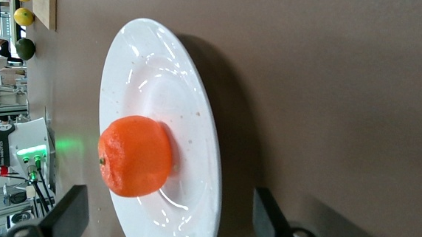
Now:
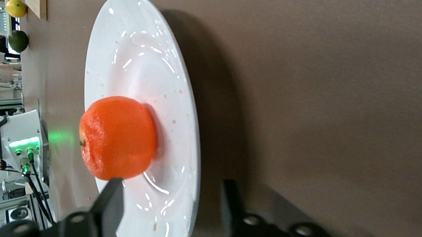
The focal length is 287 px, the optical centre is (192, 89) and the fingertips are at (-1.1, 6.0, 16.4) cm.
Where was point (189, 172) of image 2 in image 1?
[209, 190]
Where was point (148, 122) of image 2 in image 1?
[164, 140]
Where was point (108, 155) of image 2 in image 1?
[127, 174]
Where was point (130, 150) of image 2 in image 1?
[148, 168]
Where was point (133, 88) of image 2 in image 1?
[148, 106]
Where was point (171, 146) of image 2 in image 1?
[187, 164]
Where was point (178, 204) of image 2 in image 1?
[197, 220]
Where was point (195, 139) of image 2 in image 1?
[215, 161]
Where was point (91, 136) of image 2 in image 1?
[111, 156]
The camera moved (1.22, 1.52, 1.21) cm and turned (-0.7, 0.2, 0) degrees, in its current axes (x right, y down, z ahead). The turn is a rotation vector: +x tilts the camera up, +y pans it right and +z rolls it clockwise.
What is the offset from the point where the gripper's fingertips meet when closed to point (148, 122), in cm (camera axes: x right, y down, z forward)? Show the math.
Same point in image 1: (164, 140)
Lens distortion: small
With the camera's turn undone = (164, 140) rotated by (0.7, -0.2, 0) degrees = (163, 136)
Disparity in x = 163 - 148 = 15 px
Pixels from centre = 163 - 192 = -29 px
Depth = (focal length * move right - pixels from centre * move ahead) / disparity = (287 * 1.22 - (-29) * 1.21) / 15 = (350.14 - (-35.09)) / 15 = 385.23 / 15 = 25.7 cm
Right of the camera = (x - centre x) * depth / focal length = (148 - 192) * 25.7 / 287 = -3.9 cm
Down from the camera = (y - centre y) * depth / focal length = (122 - 89) * 25.7 / 287 = 3.0 cm
From the fingertips = (right, down, depth) - fingertips = (-3.9, 3.0, 25.7) - (-1.1, 6.0, 16.4) = (-2.8, -3.0, 9.3) cm
Is that point where the fingertips would close? no
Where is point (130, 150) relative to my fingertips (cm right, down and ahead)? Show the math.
Same point in image 1: (148, 168)
Lens distortion: small
With the camera's turn undone = (148, 168) rotated by (0.7, -0.2, 0) degrees = (147, 164)
Disparity in x = 147 - 130 = 17 px
Pixels from centre = 147 - 192 = -45 px
Depth = (focal length * move right - pixels from centre * move ahead) / disparity = (287 * 1.22 - (-45) * 1.21) / 17 = (350.14 - (-54.45)) / 17 = 404.59 / 17 = 23.8 cm
Right of the camera = (x - centre x) * depth / focal length = (130 - 192) * 23.8 / 287 = -5.1 cm
Down from the camera = (y - centre y) * depth / focal length = (150 - 89) * 23.8 / 287 = 5.1 cm
From the fingertips = (right, down, depth) - fingertips = (-5.1, 5.1, 23.8) - (-1.1, 6.0, 16.4) = (-4.0, -0.9, 7.4) cm
Is that point where the fingertips would close? no
